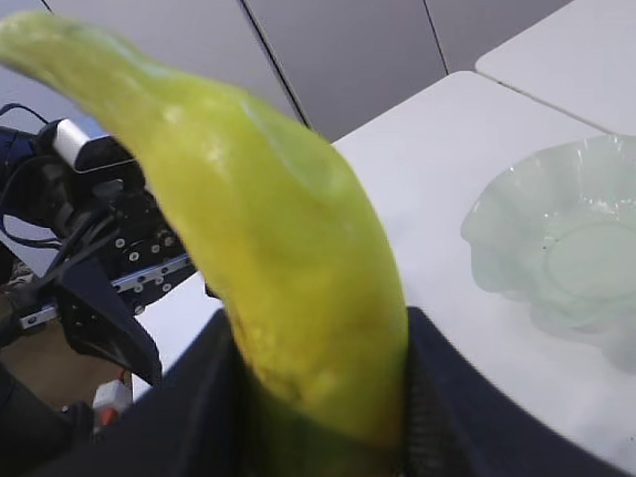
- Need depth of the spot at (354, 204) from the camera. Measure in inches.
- Around 3.7in
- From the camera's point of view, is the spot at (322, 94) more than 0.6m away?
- Yes
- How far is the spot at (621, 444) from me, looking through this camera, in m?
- Around 0.383m
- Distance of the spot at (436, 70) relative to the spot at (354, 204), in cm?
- Around 147.8cm
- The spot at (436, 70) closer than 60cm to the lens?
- No
